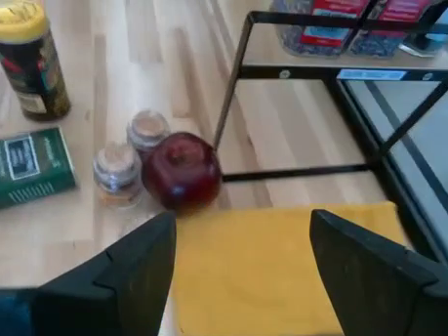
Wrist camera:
Hey, how wide's the red apple?
1) 3.4 centimeters
2) 1.1 centimeters
3) 1.9 centimeters
4) 6.2 centimeters
4

Could you work out the distance between the yellow-lidded jar @ (24,54) and the red apple @ (183,171)?
1) 17.0 centimeters
2) 36.1 centimeters
1

How far away does the yellow board sit from the point where this was shot?
1) 28.2 centimeters
2) 9.3 centimeters
3) 16.2 centimeters
1

Distance of the yellow board @ (269,269) relative to the green tin @ (19,168)?
1) 23.2 centimeters
2) 34.0 centimeters
1

